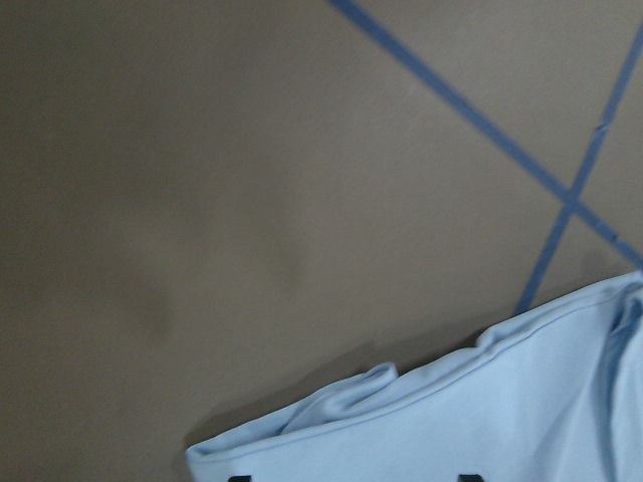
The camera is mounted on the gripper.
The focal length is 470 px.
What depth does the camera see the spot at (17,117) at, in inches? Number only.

7

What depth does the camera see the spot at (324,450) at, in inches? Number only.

9

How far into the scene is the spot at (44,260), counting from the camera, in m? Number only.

0.19

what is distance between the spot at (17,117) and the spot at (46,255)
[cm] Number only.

6

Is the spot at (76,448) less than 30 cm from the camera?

yes

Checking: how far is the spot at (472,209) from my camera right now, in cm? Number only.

27

